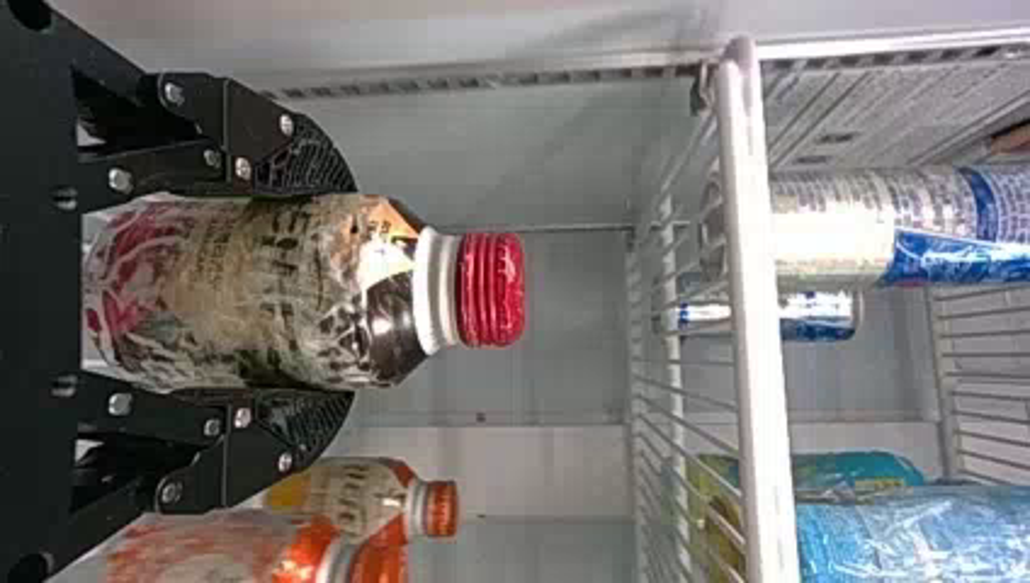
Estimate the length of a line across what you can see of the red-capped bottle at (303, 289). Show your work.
Actual size ≈ 5.4 cm
Edges: (303, 200), (303, 385)
Apparent size = 385 − 200 = 185 px
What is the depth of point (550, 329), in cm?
52.9
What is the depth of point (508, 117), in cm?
28.1
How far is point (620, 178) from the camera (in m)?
0.377
